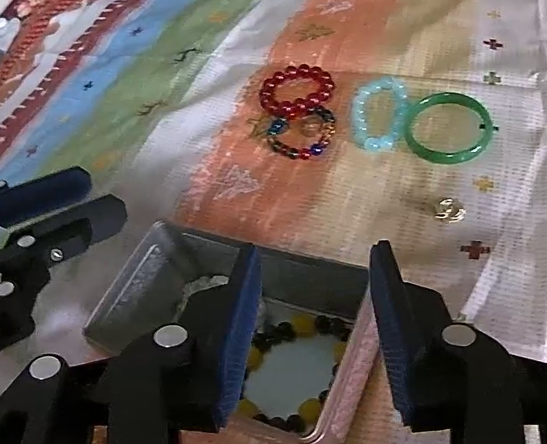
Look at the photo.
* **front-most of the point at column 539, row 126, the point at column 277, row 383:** The point at column 277, row 383.
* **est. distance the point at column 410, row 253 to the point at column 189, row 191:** 18.6 cm.
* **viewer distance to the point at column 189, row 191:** 35.3 cm.
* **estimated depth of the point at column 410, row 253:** 27.4 cm.
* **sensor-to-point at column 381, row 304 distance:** 10.6 cm.
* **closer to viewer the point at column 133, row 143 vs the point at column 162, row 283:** The point at column 162, row 283.
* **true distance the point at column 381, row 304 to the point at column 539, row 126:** 28.4 cm.
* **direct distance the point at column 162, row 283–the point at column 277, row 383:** 9.7 cm.
